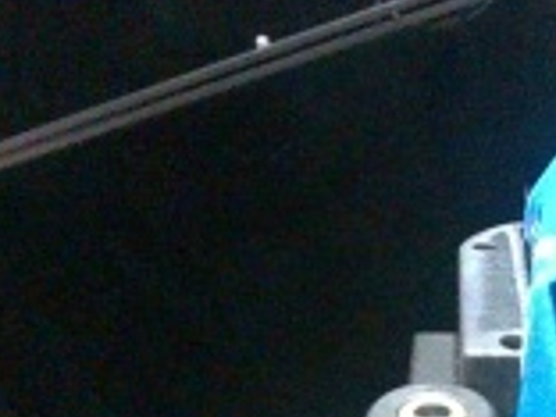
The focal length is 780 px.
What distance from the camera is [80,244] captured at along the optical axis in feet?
4.55

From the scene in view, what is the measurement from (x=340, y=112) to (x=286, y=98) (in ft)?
0.27

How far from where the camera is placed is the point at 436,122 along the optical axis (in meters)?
1.12

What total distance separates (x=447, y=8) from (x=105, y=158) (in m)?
0.62

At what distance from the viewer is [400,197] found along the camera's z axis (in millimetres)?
1177

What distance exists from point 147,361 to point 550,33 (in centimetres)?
87.5

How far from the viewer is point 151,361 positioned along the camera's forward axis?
4.656 ft

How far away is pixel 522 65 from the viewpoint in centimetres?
104.2

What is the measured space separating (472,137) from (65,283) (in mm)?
741

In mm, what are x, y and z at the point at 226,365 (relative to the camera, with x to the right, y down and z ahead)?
(-84, 271, 1372)

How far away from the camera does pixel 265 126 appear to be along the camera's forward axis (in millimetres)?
1208

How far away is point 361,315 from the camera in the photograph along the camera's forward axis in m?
1.26

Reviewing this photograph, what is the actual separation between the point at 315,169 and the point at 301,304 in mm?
234

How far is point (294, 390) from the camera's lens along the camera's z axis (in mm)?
1339

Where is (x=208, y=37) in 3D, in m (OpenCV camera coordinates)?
(-0.091, -0.243, 1.181)

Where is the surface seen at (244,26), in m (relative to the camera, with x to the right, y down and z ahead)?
(-0.040, -0.256, 1.159)

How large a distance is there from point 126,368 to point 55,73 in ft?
1.70

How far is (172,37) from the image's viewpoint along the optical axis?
3.931ft
